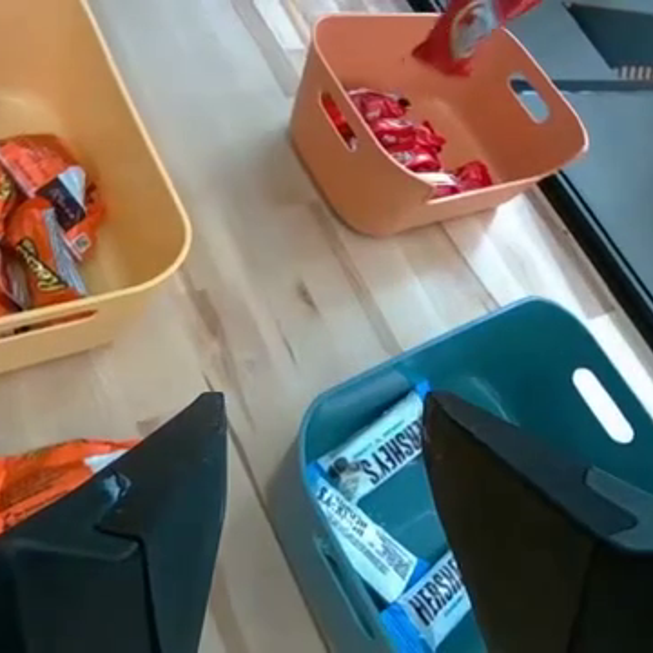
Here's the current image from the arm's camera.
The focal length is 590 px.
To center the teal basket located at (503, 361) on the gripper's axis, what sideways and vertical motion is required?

12.4 cm right, 9.5 cm down

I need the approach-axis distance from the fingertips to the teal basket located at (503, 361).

23.8 cm

